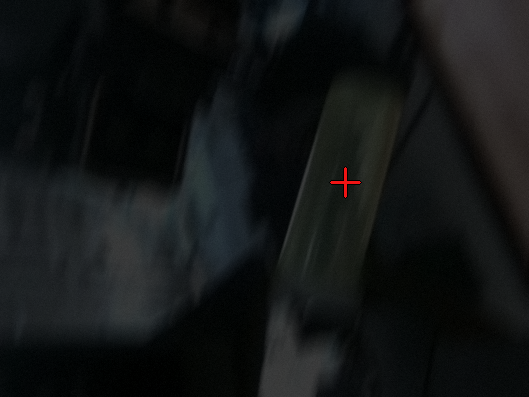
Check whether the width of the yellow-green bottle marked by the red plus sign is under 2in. yes
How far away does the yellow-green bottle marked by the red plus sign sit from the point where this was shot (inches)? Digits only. 4
